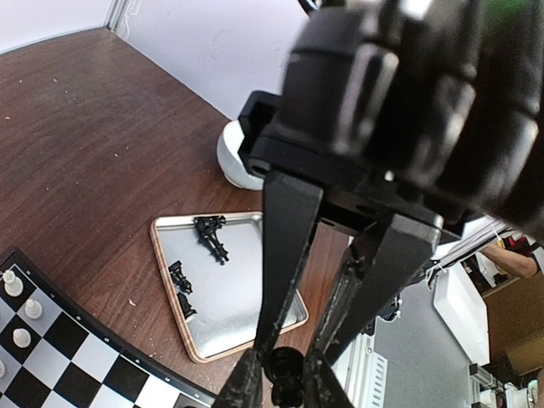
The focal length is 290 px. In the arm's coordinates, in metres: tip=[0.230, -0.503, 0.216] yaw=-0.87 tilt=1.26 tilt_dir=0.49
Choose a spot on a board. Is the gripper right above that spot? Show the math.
Board: at (76, 365)
Going straight down, the gripper lands at: (278, 362)
Error right in the picture ~ -0.080 m
Error up in the picture ~ 0.001 m
Picture right, in the arm's axes = (cos(yaw), sin(yaw)) = (cos(-0.87), sin(-0.87)) = (0.645, -0.764)
Picture up, in the arm's axes = (-sin(yaw), cos(yaw)) = (0.764, 0.645)
Move = error right * picture right + error up * picture up = -0.080 * (0.645, -0.764) + 0.001 * (0.764, 0.645) = (-0.051, 0.062) m
New position = tip + move = (0.230, -0.503) + (-0.051, 0.062) = (0.179, -0.441) m
Distance to move = sqrt((-0.051)**2 + 0.062**2) = 0.080 m
Lined up (within 0.02 m)? 0.080 >= 0.02, so no
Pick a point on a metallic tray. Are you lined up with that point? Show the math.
Metallic tray: at (225, 297)
Going straight down, the gripper lands at: (278, 362)
Error right in the picture ~ 0.053 m, after correcting for the viewing angle (in raw pixels, the point is left of the landing spot)
Error up in the picture ~ 0.125 m
Picture right, in the arm's axes = (cos(yaw), sin(yaw)) = (cos(-0.87), sin(-0.87)) = (0.645, -0.764)
Picture up, in the arm's axes = (-sin(yaw), cos(yaw)) = (0.764, 0.645)
Move = error right * picture right + error up * picture up = 0.053 * (0.645, -0.764) + 0.125 * (0.764, 0.645) = (0.130, 0.040) m
New position = tip + move = (0.230, -0.503) + (0.130, 0.040) = (0.360, -0.463) m
Distance to move = sqrt(0.130**2 + 0.040**2) = 0.136 m
Lined up (within 0.02 m)? 0.136 >= 0.02, so no
